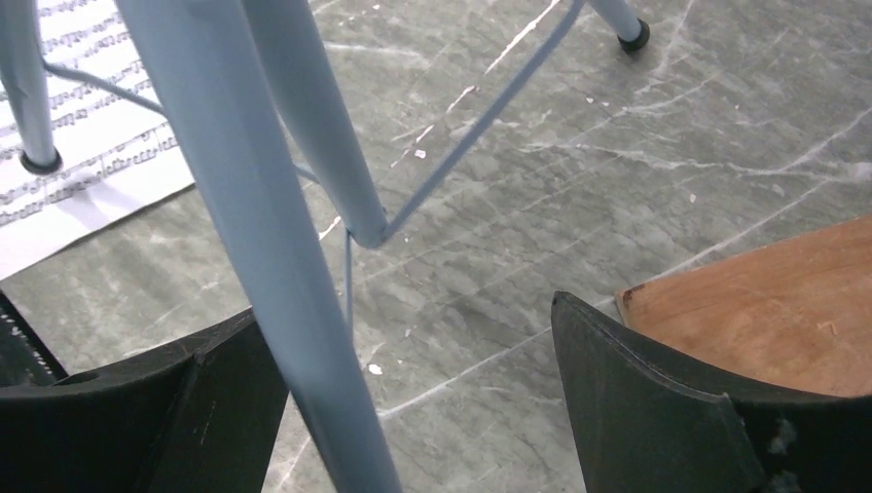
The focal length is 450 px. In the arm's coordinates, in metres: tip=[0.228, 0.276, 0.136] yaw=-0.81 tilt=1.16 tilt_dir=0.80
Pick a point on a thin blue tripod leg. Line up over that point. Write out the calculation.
Thin blue tripod leg: pixel (189, 33)
Spot straight below the gripper: (452, 335)
Gap right in the image ≈ -0.020 m
Gap up in the image ≈ 0.020 m
Image right, in the arm's axes = (cos(yaw), sin(yaw)) = (cos(-0.81), sin(-0.81)) = (0.689, -0.724)
Image up, in the arm's axes = (-sin(yaw), cos(yaw)) = (0.724, 0.689)
Move = gap right × image right + gap up × image up = -0.020 × (0.689, -0.724) + 0.020 × (0.724, 0.689) = (0.001, 0.028) m
Goal = tip + move = (0.228, 0.276) + (0.001, 0.028) = (0.229, 0.304) m
Length of the move = √(0.001² + 0.028²) = 0.028 m
Already lined up (within 0.02 m)? 0.028 ≥ 0.02, so no
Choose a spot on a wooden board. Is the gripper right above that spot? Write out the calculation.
Wooden board: pixel (764, 312)
Spot straight below the gripper: (452, 335)
Gap right in the image ≈ 0.178 m
Gap up in the image ≈ 0.011 m
Image right, in the arm's axes = (cos(yaw), sin(yaw)) = (cos(-0.81), sin(-0.81)) = (0.689, -0.724)
Image up, in the arm's axes = (-sin(yaw), cos(yaw)) = (0.724, 0.689)
Move = gap right × image right + gap up × image up = 0.178 × (0.689, -0.724) + 0.011 × (0.724, 0.689) = (0.131, -0.121) m
Goal = tip + move = (0.228, 0.276) + (0.131, -0.121) = (0.359, 0.155) m
Length of the move = √(0.131² + (-0.121)²) = 0.178 m
Lined up (within 0.02 m)? 0.178 ≥ 0.02, so no
